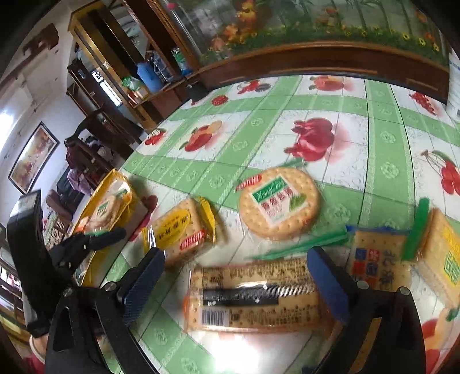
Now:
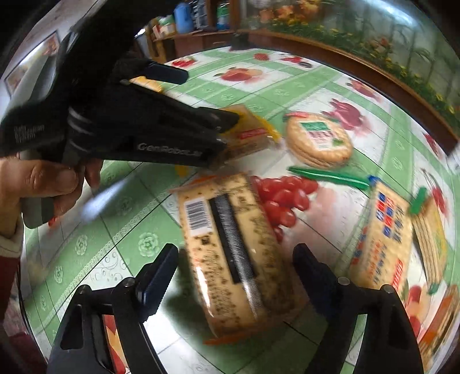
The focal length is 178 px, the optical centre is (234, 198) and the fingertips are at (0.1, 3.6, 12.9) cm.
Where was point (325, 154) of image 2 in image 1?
[281, 227]
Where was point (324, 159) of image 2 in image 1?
[282, 233]
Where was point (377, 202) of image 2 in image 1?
[353, 266]
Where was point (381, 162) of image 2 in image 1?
[366, 183]
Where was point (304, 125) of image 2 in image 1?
[257, 194]
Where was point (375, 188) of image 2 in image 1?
[353, 242]
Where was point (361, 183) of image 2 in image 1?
[337, 240]
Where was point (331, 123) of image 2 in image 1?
[290, 171]
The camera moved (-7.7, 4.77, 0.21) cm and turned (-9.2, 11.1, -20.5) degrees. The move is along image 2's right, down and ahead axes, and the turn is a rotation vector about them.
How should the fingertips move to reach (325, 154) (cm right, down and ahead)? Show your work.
Same point in image 1: (281, 227)
Lens distortion: too large to triangulate
Depth ~ 14.0 cm
Right of the camera ~ 8.1 cm
Down from the camera ~ -3.9 cm
From the fingertips = (right, down, depth) - fingertips = (8.1, -3.9, 14.0) - (0.1, 3.6, 12.9) = (8.0, -7.5, 1.1) cm
Between the fingers? no
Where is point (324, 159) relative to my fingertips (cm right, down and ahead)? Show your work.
Same point in image 1: (282, 233)
Lens distortion: too large to triangulate
Depth ~ 14.0 cm
Right of the camera ~ 7.9 cm
Down from the camera ~ -3.4 cm
From the fingertips = (right, down, depth) - fingertips = (7.9, -3.4, 14.0) - (0.1, 3.6, 12.9) = (7.8, -7.0, 1.1) cm
Between the fingers? no
